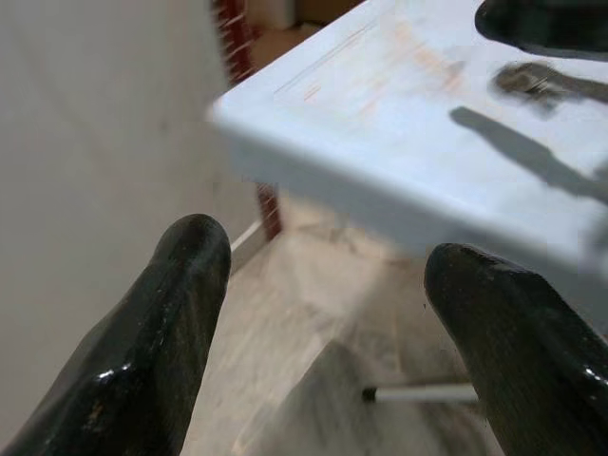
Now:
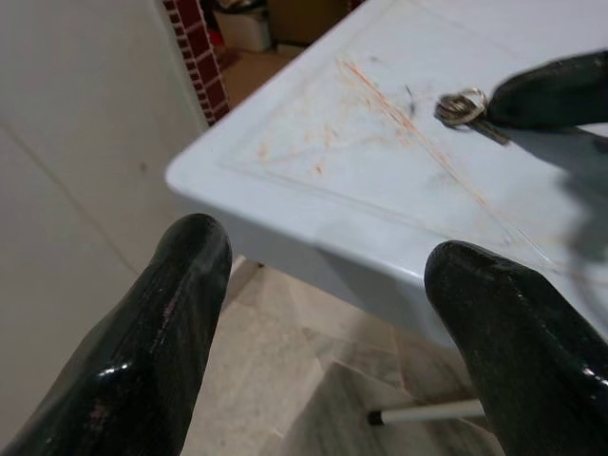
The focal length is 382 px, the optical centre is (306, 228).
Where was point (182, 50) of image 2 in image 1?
[218, 11]
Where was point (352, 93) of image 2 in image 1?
[399, 49]
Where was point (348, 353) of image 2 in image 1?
[347, 333]
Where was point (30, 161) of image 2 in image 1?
[61, 105]
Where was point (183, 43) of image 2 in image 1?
[219, 3]
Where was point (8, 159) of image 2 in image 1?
[40, 100]
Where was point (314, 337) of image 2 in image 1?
[316, 313]
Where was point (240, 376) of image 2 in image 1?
[241, 343]
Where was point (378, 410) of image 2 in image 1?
[373, 388]
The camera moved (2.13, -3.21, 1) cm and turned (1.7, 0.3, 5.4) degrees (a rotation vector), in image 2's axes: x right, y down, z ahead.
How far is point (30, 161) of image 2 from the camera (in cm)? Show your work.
In image 1: (61, 105)
Lens distortion: small
Corrected for the turn = (61, 105) rotated by (-1.7, -0.3, -5.4) degrees = (50, 140)
Shift in y = 140 - 161 = -21 px
Pixels from centre = 140 - 228 = -88 px
Depth = (focal length × move down - pixels from centre × move ahead) / shift = (382 × (-3.21) - (-88) × 1) / (-21) = (-1226.22 - (-88)) / (-21) = -1138.22 / (-21) = 54.2 cm
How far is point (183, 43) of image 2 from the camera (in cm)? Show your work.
In image 1: (219, 3)
Lens distortion: small
Corrected for the turn = (219, 3) rotated by (-1.7, -0.3, -5.4) degrees = (198, 27)
Shift in y = 27 - 43 = -16 px
Pixels from centre = 27 - 228 = -201 px
Depth = (focal length × move down - pixels from centre × move ahead) / shift = (382 × (-3.21) - (-201) × 1) / (-16) = (-1226.22 - (-201)) / (-16) = -1025.22 / (-16) = 64.1 cm
